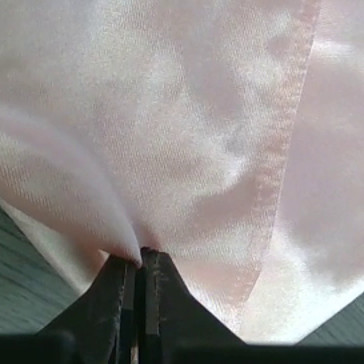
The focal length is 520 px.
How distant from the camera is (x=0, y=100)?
0.120m

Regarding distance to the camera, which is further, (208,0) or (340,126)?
(340,126)

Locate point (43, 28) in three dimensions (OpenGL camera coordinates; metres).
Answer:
(-0.032, 0.035, -0.120)

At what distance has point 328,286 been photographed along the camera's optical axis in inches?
7.81

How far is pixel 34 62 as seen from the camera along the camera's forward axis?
12.2 cm

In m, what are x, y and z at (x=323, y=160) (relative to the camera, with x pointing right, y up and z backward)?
(0.047, 0.007, -0.178)

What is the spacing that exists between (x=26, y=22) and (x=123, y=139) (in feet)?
0.126

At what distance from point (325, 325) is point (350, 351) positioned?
199 mm

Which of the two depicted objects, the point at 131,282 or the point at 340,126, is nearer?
the point at 131,282

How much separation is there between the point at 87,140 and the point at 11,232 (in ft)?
0.105

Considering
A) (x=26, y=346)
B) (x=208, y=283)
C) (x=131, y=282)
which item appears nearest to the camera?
(x=26, y=346)

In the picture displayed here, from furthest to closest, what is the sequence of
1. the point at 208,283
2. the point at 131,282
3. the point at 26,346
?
the point at 208,283, the point at 131,282, the point at 26,346

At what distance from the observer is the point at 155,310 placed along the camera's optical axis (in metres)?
0.096

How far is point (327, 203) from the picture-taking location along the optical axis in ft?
0.609

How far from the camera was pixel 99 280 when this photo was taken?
0.113 m

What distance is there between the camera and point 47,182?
12.5 centimetres

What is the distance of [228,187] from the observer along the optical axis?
0.160 meters

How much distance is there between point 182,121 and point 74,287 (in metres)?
0.057

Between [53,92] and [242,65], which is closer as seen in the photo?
[53,92]

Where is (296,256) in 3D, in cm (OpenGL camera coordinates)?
(4.0, -2.7, -18.7)

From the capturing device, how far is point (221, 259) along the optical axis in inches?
6.62

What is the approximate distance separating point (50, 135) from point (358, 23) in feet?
0.338

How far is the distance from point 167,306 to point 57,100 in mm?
59
